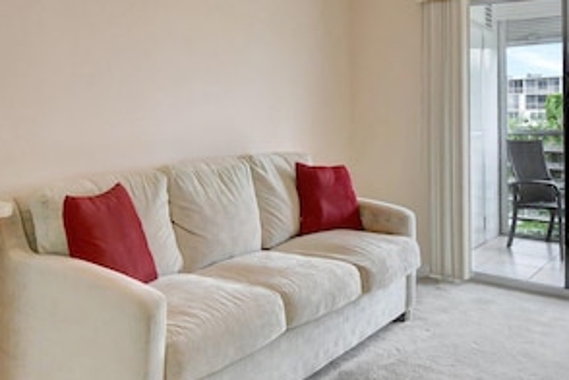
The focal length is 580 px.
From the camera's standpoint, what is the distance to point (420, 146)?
14.9 feet

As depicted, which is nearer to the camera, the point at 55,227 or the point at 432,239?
the point at 55,227

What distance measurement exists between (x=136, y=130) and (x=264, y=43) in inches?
49.8

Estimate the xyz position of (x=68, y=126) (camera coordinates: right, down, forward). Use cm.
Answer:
(-104, -31, 273)

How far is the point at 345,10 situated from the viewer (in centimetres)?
470

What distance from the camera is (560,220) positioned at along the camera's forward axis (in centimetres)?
421

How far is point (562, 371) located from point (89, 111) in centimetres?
263

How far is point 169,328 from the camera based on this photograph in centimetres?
207

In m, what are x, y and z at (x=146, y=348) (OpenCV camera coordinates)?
(-0.44, 0.49, 1.89)

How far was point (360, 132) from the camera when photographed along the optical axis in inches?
191

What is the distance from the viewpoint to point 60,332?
6.93 feet

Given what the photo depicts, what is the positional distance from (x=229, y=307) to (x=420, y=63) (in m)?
2.91

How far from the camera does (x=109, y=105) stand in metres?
2.91

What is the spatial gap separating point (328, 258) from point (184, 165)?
91 centimetres

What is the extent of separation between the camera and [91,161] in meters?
2.85

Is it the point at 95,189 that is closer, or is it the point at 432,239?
the point at 95,189

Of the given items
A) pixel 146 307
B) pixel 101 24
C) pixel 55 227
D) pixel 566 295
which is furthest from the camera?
pixel 566 295

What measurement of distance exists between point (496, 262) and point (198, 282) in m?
2.81

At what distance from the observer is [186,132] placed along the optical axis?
3379 mm

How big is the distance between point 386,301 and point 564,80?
2.09 m

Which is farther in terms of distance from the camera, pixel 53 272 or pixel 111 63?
pixel 111 63

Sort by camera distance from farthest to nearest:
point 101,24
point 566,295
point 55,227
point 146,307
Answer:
point 566,295, point 101,24, point 55,227, point 146,307

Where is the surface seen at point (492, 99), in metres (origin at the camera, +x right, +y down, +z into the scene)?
(1.59, -0.71, 4.45)
